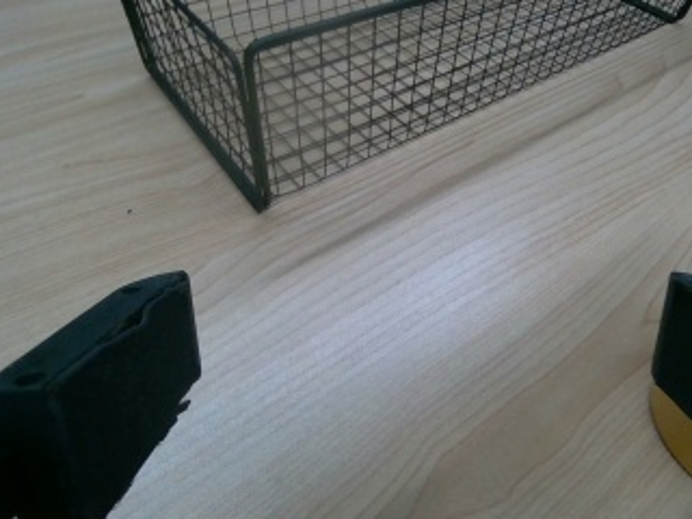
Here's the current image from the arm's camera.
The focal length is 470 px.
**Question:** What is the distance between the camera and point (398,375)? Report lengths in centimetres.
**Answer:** 17.5 centimetres or so.

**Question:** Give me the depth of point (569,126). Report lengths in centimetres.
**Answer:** That's 26.8 centimetres.

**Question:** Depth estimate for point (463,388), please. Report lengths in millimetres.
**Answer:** Somewhere near 172 millimetres.

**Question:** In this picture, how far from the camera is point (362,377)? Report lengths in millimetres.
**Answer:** It's about 175 millimetres away.

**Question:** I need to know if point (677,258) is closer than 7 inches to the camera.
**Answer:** No

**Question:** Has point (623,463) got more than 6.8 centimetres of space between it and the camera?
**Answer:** Yes

